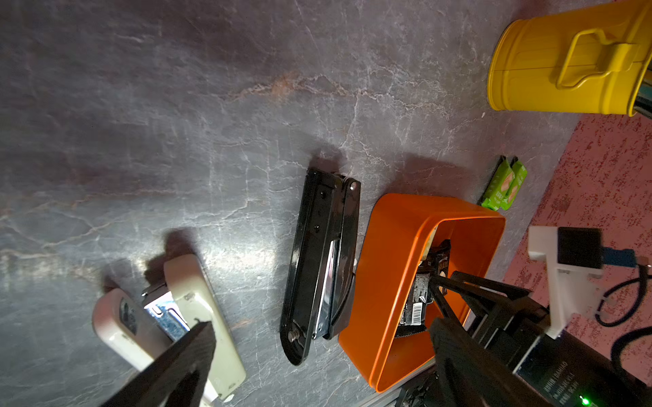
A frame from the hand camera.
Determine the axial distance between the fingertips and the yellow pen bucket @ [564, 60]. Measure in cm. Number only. 18.1
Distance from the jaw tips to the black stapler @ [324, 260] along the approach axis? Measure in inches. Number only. 2.9
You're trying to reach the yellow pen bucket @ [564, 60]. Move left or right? right
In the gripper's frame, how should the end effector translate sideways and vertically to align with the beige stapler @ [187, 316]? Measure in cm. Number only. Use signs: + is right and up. -7.5, -2.1
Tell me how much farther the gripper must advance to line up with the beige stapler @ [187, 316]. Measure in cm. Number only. 2.3
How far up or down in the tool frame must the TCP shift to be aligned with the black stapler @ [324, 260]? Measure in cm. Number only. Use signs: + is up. -2.8
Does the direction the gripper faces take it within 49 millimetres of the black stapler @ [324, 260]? yes
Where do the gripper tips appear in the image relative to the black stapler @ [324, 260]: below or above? below
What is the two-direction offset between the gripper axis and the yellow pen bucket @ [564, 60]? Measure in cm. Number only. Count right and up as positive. 22.3, 10.2
